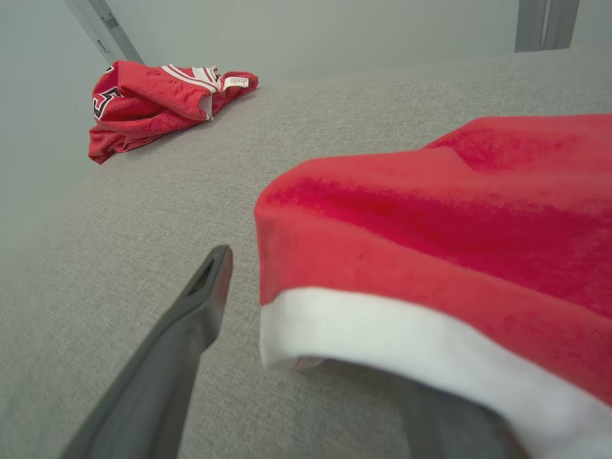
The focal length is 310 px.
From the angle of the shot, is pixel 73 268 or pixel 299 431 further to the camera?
pixel 73 268

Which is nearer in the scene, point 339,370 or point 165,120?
point 339,370

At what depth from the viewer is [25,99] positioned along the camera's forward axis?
67.9cm

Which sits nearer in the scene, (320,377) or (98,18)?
(320,377)

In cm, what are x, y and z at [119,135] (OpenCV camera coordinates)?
(-26.1, -13.2, 42.1)

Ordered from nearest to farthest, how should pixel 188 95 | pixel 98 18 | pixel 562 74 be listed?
pixel 562 74, pixel 188 95, pixel 98 18

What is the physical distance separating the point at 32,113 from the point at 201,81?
636mm

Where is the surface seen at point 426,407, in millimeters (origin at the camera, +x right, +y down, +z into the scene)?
(24, 36, 64)

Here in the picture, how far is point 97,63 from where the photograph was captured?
2.625 ft

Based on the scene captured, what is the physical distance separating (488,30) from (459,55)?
2.08 inches

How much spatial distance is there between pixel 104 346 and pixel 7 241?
0.75 m

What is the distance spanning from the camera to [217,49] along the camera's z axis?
0.78 meters

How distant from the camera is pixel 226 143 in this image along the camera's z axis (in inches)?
12.25

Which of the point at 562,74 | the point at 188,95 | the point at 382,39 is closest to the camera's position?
the point at 562,74

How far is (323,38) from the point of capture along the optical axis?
0.64m

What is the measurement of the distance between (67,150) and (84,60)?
0.809ft

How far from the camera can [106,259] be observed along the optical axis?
0.817ft

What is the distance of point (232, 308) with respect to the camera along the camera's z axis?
174 mm

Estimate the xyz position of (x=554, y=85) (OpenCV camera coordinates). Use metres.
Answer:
(0.168, -0.098, 0.219)

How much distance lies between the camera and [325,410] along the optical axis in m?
0.13

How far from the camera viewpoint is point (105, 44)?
2.689ft

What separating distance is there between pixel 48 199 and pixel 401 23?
2.908ft

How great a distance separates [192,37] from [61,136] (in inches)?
16.64
